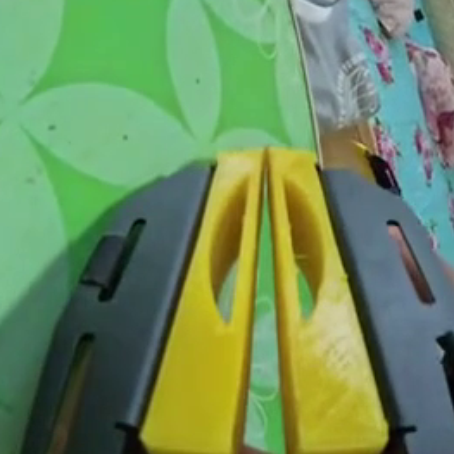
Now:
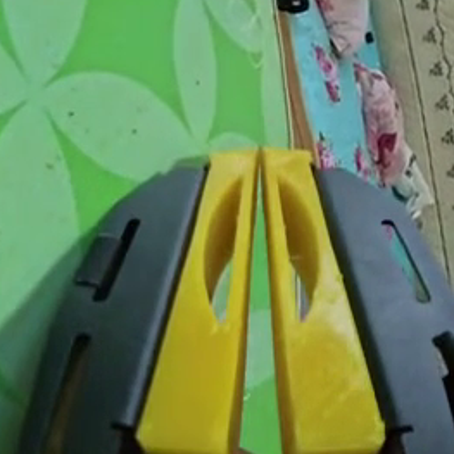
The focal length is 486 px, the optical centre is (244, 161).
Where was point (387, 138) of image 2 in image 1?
[446, 117]
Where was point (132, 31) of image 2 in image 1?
[117, 38]
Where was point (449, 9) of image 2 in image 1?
out of view
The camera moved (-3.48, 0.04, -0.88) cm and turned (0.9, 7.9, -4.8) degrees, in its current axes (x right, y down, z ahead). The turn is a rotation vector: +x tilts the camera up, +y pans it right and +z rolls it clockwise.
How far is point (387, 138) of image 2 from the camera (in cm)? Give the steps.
Match in image 1: (446, 117)
Lens distortion: too large to triangulate
Depth by eye ≈ 195.9 cm
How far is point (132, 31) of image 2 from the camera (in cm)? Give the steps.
Match in image 1: (117, 38)
Lens distortion: too large to triangulate
Depth by eye ≈ 23.7 cm
